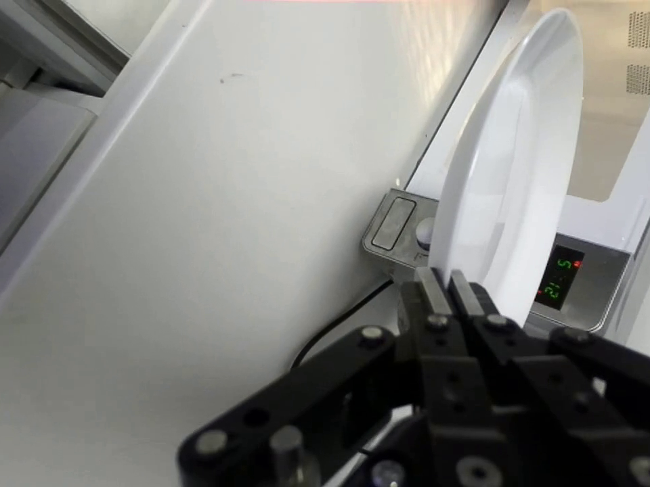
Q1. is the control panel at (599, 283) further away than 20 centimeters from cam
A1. Yes

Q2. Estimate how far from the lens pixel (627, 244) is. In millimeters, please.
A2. 381 millimeters

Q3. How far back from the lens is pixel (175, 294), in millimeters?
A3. 360 millimeters

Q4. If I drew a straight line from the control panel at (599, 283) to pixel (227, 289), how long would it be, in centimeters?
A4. 30.9 centimeters

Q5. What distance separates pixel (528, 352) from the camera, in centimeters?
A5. 11.2 centimeters

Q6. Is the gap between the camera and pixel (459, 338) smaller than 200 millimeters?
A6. Yes

